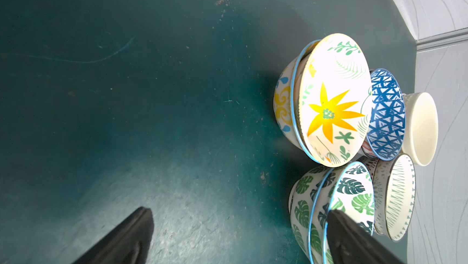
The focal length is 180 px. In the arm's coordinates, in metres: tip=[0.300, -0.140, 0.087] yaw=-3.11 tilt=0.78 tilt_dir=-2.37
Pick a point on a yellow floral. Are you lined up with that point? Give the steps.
Yellow floral: at (332, 112)
Spot straight below the gripper: (188, 181)
Gap right in the picture ~ 0.167 m
Gap up in the picture ~ 0.059 m
Picture right, in the arm's axes = (cos(yaw), sin(yaw)) = (cos(-3.11), sin(-3.11)) = (-1.000, -0.032)
Picture up, in the arm's axes = (-sin(yaw), cos(yaw)) = (0.032, -1.000)
Move = gap right * picture right + gap up * picture up = 0.167 * (-1.000, -0.032) + 0.059 * (0.032, -1.000) = (-0.165, -0.064) m
Target = tip + move = (0.300, -0.140) + (-0.165, -0.064) = (0.135, -0.204) m
Length of the move = sqrt((-0.165)**2 + (-0.064)**2) = 0.177 m
Lined up (within 0.02 m)? 0.177 >= 0.02, so no
